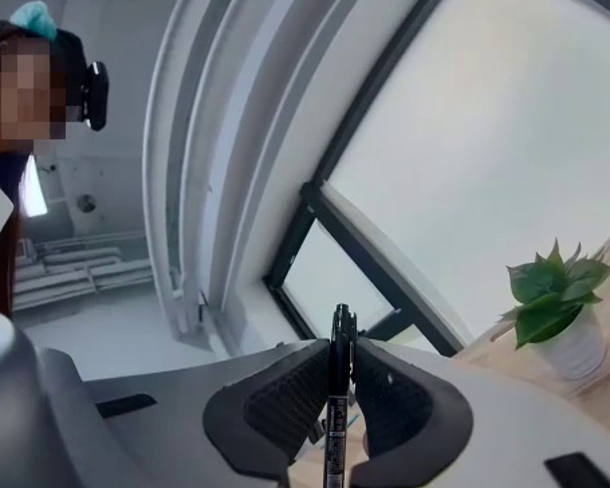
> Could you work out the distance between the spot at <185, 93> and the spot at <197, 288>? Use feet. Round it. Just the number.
6
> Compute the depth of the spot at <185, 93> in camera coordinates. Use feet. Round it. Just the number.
5
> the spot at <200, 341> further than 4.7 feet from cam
Yes
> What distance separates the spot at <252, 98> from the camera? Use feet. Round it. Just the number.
3
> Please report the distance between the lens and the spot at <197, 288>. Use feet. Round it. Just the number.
5
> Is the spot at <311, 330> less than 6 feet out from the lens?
Yes
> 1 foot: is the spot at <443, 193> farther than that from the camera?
Yes
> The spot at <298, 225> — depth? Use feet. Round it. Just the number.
4
